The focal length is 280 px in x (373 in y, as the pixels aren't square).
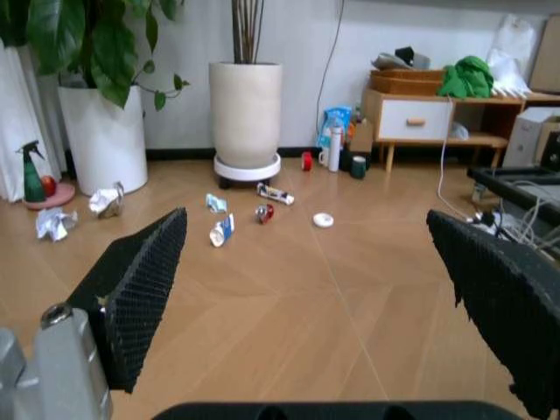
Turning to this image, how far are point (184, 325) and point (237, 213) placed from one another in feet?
2.00

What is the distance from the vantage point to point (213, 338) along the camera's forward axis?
2.573ft

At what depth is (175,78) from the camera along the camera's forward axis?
145.9 centimetres

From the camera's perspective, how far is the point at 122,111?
1.38 metres

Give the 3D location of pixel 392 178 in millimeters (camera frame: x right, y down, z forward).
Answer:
(745, -152, 1802)

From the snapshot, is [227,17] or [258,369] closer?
[258,369]

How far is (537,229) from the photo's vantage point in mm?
1180

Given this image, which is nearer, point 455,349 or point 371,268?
point 455,349

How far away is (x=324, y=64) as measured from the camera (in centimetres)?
192.6

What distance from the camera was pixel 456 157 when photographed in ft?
7.23

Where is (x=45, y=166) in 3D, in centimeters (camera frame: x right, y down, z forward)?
(-116.6, -16.4, 139.4)

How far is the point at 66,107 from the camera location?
131.8 centimetres

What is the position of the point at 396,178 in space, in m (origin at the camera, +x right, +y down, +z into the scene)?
(0.774, -0.152, 1.804)

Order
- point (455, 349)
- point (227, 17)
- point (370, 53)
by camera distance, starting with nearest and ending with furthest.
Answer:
point (455, 349)
point (227, 17)
point (370, 53)

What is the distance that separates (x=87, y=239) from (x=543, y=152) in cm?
235.4

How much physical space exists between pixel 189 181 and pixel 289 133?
764 millimetres

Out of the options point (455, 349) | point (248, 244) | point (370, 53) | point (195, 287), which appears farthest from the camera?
point (370, 53)

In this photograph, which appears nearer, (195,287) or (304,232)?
(195,287)

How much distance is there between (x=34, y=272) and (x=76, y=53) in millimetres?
641

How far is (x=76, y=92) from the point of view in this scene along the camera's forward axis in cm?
127.7

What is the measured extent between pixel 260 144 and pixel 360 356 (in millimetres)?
972

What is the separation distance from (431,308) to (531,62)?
222.6 cm

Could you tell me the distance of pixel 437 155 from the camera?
2.20 metres
